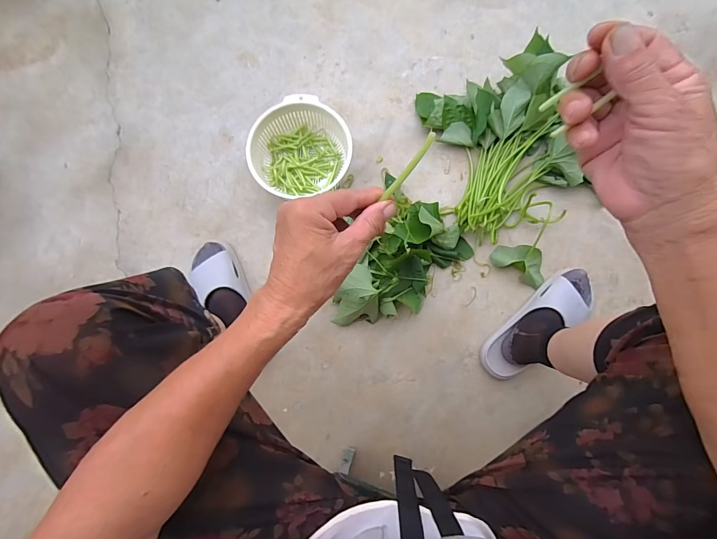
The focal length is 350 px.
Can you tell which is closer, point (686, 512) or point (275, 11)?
point (686, 512)

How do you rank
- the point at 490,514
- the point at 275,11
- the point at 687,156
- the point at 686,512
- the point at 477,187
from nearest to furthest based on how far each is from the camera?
the point at 687,156
the point at 686,512
the point at 490,514
the point at 477,187
the point at 275,11

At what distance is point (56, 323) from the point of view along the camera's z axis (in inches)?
10.66

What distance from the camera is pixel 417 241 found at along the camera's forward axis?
0.662m

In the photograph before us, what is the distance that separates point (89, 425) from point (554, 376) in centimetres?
75.9

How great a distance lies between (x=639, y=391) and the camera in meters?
0.327

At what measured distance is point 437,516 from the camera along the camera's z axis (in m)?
0.371

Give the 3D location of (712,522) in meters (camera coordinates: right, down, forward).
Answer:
(0.278, 0.198, 0.277)

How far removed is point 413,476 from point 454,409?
12.46 inches

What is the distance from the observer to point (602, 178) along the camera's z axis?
0.859ft

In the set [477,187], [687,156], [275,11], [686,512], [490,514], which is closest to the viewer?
[687,156]

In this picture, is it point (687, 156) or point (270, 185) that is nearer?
point (687, 156)

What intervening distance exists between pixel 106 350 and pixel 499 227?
69.2 centimetres

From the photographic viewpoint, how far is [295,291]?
26.4 cm

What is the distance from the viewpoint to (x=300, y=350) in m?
0.728

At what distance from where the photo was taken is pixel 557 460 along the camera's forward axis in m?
0.362

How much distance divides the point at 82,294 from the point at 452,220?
2.111 ft

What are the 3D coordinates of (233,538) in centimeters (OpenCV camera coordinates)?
(-11.9, 25.6, 33.5)

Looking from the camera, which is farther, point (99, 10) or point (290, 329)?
point (99, 10)

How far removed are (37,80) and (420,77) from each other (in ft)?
2.963

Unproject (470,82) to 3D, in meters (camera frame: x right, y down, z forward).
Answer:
(0.255, -0.426, 0.805)

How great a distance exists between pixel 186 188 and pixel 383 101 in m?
0.491

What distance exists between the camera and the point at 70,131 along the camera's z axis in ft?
2.676
